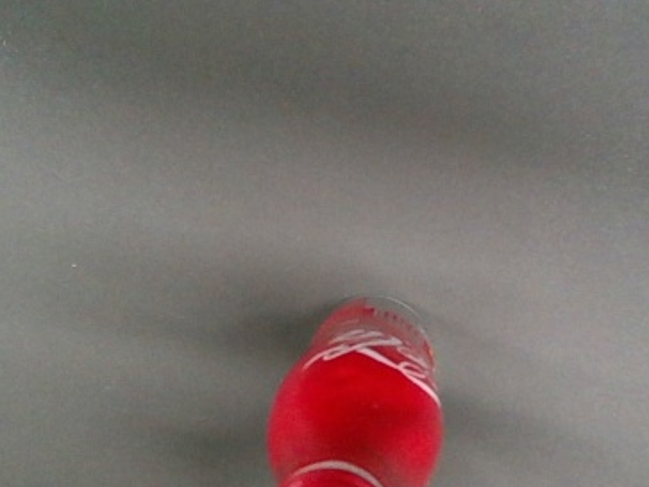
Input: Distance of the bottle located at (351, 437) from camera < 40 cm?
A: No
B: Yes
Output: B
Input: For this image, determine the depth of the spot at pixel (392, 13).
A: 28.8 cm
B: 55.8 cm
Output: A
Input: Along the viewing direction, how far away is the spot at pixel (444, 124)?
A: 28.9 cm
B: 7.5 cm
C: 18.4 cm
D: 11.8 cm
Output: A
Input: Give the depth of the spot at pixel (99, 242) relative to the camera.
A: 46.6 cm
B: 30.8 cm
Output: B
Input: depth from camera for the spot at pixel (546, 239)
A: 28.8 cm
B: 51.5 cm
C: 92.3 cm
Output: A
